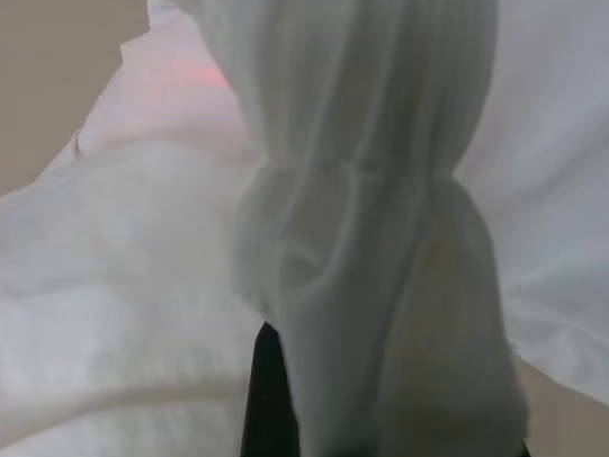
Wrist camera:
Query: Please tell me the depth of the surface at (582,366) as seen from the camera.
a) 0.174 m
b) 0.071 m
c) 0.112 m
Result: c) 0.112 m
Query: Looking from the camera, how much further away is the waistband located at (363,233) than the surface at (270,446)?
a) 0.022 m
b) 0.040 m
Result: a) 0.022 m
Query: Tell me how far it is between the waistband located at (363,233) and the surface at (499,84).
a) 0.080 m
b) 0.159 m
Result: a) 0.080 m
